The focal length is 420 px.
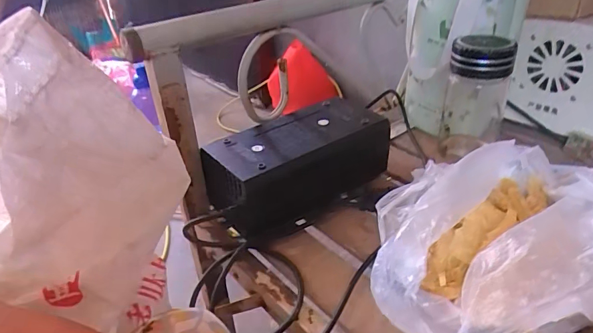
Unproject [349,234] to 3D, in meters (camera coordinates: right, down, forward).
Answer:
(0.058, 0.076, 0.468)

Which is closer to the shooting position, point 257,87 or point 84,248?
point 84,248

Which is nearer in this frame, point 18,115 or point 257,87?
point 18,115

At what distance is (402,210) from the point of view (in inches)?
16.97

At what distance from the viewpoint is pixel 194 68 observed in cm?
231.3

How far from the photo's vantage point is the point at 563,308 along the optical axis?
325 millimetres

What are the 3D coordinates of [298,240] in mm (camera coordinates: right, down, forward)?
(3, 83, 473)

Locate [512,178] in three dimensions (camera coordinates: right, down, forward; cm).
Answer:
(24.7, 1.4, 48.1)

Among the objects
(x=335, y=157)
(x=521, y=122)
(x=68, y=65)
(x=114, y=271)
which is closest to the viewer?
(x=68, y=65)

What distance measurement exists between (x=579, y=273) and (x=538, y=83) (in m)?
0.355

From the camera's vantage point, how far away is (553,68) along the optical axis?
0.563 metres

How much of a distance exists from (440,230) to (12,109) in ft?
1.155

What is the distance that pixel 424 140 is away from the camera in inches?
24.01

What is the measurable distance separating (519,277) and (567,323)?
77 mm

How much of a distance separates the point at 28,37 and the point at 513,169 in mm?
478

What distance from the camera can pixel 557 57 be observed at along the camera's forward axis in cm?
55.4

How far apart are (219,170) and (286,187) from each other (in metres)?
0.078

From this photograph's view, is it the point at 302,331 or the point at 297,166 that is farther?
the point at 297,166

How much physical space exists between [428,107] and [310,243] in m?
0.294

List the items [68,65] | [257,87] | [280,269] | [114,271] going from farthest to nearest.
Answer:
[257,87] > [280,269] > [114,271] > [68,65]

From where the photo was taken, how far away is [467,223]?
414 mm

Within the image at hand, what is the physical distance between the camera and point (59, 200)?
13.15 inches

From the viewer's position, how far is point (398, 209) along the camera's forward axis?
1.424ft
